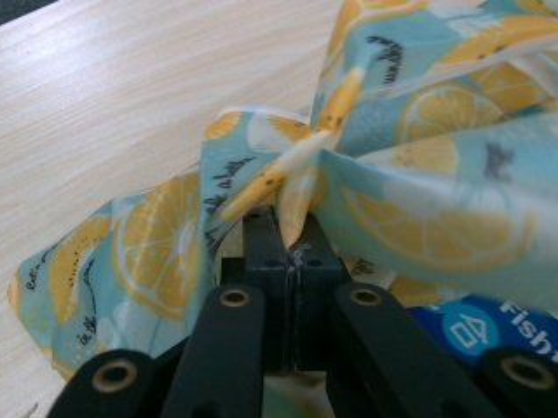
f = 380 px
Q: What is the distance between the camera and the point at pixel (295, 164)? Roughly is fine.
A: 10 cm
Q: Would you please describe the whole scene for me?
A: A dark gripper is closed on a piece of thin, patterned material resting on a pale wood-grain surface. The material is light blue-green with yellow fruit prints and some dark lettering, and it is bunched and folded. Part of another printed item is visible near the lower right.
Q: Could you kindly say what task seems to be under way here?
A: The gripper seems to be grasping or handling the thin, fruit-patterned material.
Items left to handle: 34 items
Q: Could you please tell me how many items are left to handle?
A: There are 34 items left to handle.
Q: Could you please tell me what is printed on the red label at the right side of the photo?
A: The label is blue, and it reads "Fish".
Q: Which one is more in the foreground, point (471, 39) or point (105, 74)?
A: Point (471, 39)
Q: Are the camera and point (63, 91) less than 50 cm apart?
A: Yes
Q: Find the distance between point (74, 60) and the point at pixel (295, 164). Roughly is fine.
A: 18 cm
